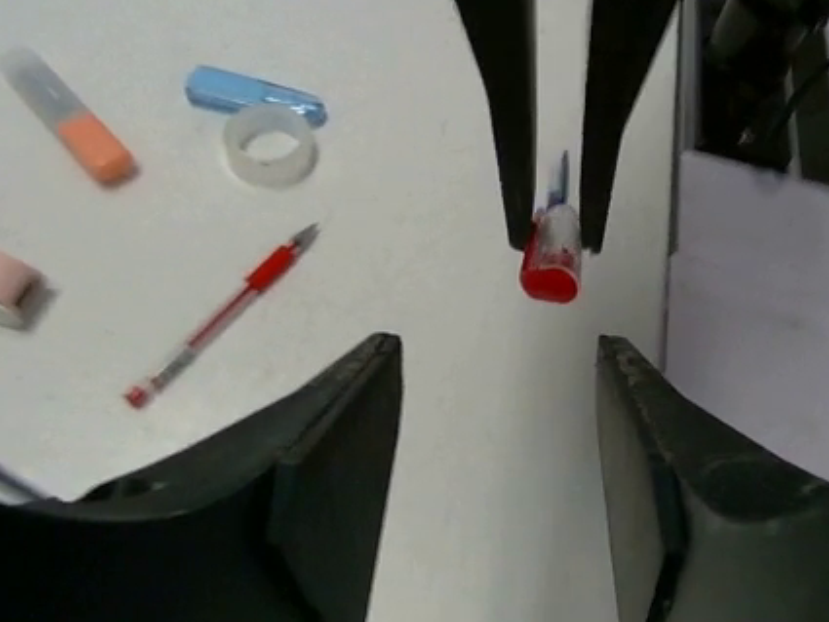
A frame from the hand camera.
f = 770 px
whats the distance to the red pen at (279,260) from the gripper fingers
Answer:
30.5cm
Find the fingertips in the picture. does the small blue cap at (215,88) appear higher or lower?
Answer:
higher
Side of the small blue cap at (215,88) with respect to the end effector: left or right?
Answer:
left
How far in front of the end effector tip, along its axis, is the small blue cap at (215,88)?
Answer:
30.4cm
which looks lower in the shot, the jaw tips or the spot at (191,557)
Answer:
the spot at (191,557)
